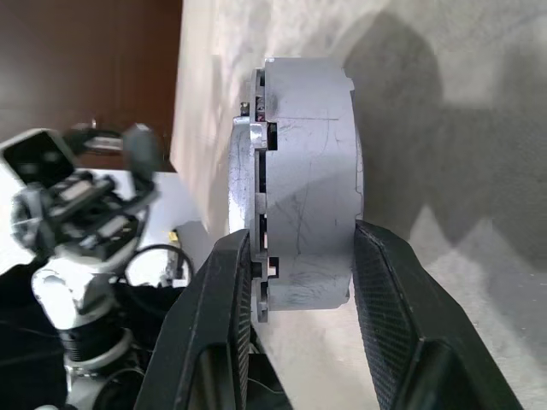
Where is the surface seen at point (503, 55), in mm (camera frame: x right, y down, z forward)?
(66, -42, 94)

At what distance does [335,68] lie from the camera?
0.358 feet

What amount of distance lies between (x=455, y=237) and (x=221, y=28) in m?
0.331

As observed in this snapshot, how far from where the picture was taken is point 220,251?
0.084 meters

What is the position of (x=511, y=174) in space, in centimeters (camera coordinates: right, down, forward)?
(6.7, -0.8, 9.2)

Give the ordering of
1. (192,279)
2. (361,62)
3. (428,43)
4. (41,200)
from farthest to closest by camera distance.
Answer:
1. (41,200)
2. (361,62)
3. (428,43)
4. (192,279)

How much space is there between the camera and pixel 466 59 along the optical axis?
0.104 meters

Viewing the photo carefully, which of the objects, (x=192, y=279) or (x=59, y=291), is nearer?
(x=192, y=279)

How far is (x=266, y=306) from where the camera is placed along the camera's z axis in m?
0.102

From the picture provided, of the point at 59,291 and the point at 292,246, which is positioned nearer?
the point at 292,246

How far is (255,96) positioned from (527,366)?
4.26 inches

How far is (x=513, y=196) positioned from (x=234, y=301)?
8.1 centimetres

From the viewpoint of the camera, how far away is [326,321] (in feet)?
0.582

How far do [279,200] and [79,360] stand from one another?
0.341 meters

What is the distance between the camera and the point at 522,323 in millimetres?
91

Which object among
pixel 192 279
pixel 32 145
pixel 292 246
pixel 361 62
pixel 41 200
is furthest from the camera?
pixel 32 145

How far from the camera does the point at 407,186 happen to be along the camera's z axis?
123 millimetres

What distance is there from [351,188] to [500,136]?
46mm

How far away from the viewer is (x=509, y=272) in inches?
3.67

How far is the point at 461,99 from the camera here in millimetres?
105

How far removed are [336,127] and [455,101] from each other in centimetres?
4.5

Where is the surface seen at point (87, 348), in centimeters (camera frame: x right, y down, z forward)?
(-17.7, 14.1, 32.8)
